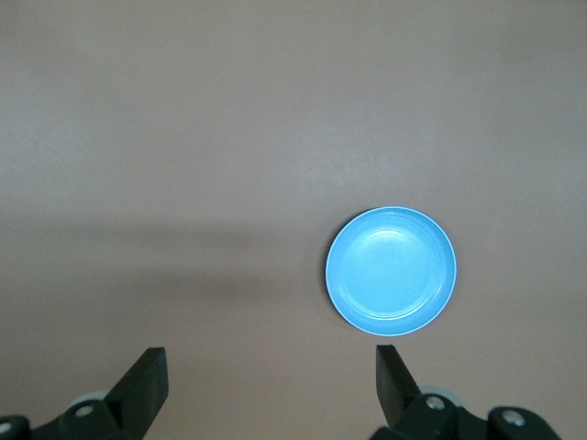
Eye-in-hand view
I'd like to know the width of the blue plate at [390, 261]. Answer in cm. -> 19.5 centimetres
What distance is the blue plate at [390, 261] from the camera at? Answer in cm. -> 54.6 centimetres
